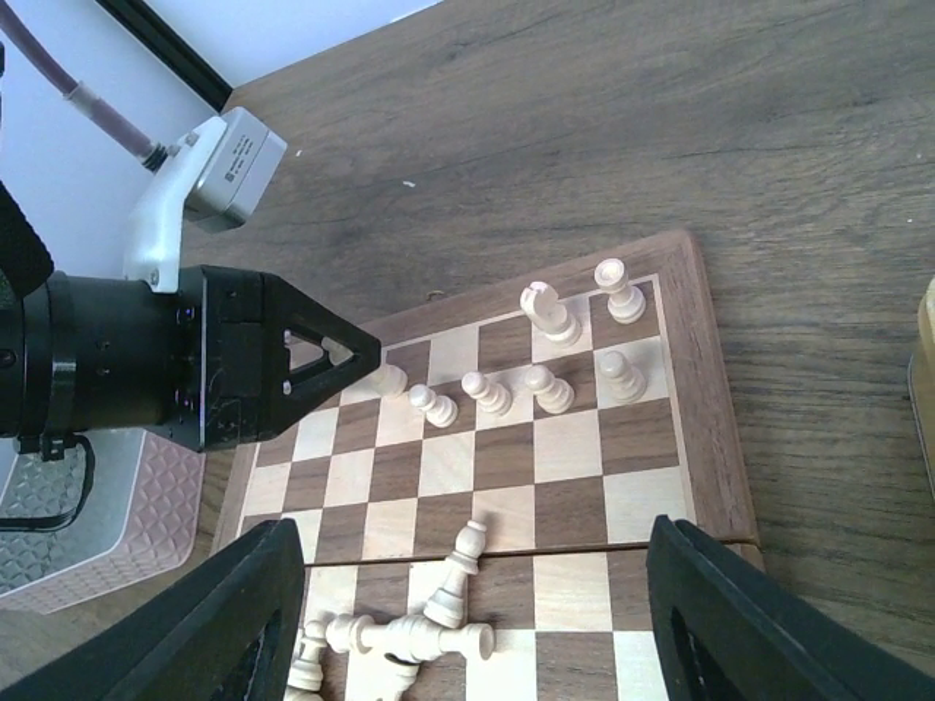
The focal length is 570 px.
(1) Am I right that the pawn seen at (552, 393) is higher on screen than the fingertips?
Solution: Yes.
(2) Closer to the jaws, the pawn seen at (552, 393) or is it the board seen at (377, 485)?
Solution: It's the pawn.
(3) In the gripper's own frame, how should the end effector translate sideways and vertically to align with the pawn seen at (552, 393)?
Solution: It's 0.035 m right and 0.052 m down in the gripper's frame.
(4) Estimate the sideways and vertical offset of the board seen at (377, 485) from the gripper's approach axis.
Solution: Shift 0.048 m left and 0.115 m down.
